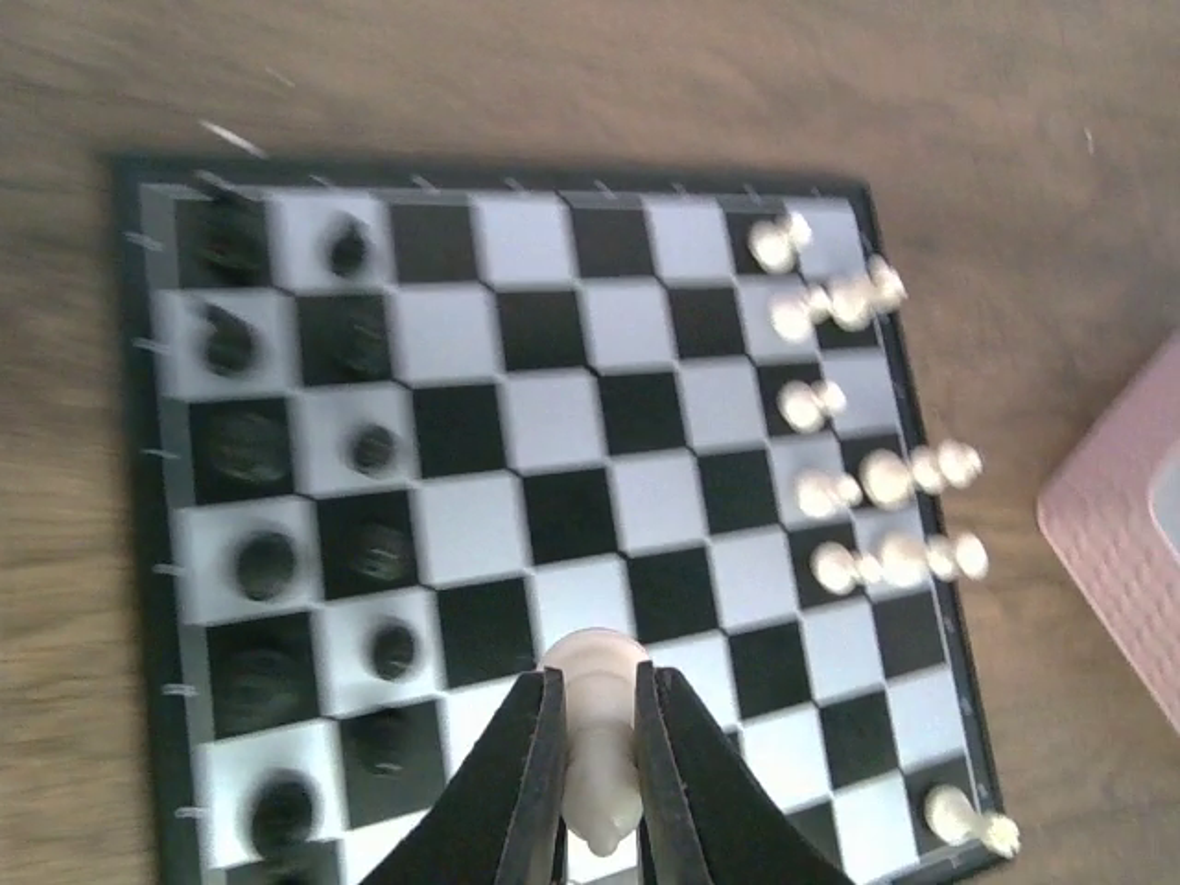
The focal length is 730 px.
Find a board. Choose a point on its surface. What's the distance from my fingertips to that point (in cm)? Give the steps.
Where the fingertips would meet: pixel (602, 712), depth ≈ 9.5 cm
Board: pixel (559, 345), depth ≈ 24.6 cm
Forward = object depth - fingertip depth = 24.6 - 9.5 = 15.1 cm
Right of the fingertips ≈ -1.4 cm
Down from the fingertips ≈ -7.0 cm
Total distance = sqrt(forward^2 + right^2 + down^2) = sqrt(15.1^2 + (-1.4)^2 + (-7.0)^2) = 16.7 cm
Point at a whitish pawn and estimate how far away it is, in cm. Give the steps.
Position in the image: (841, 570)
Edge pixels: (835, 594), (852, 551)
Size in pixels = sqrt((852 - 835)^2 + (594 - 551)^2) = 46 px
Actual size ≈ 1.7 cm
Depth = focal length * actual size / size in pixels = 730 * 1.7 / 46 = 27.0 cm
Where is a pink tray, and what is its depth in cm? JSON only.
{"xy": [1109, 506], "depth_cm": 29.9}
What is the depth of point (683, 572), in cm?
24.7
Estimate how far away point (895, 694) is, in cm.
26.8
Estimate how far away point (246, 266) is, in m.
0.213
